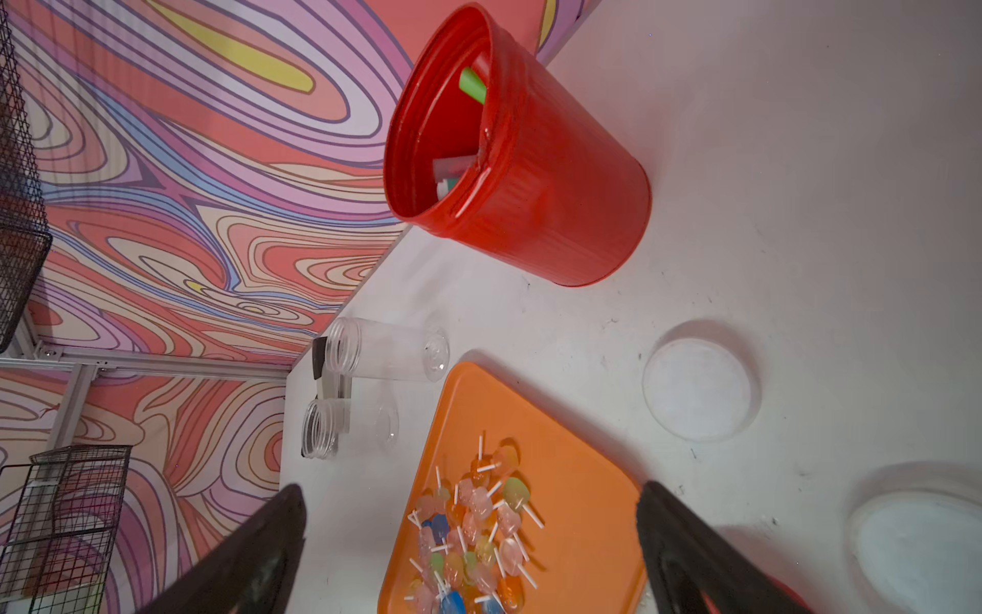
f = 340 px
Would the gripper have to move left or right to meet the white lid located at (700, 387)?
right

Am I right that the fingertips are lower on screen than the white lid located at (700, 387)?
yes

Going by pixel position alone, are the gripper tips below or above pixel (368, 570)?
above

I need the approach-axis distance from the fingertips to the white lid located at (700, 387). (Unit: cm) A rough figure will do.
roughly 9 centimetres

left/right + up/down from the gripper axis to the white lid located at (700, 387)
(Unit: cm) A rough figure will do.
right: 13 centimetres; down: 4 centimetres

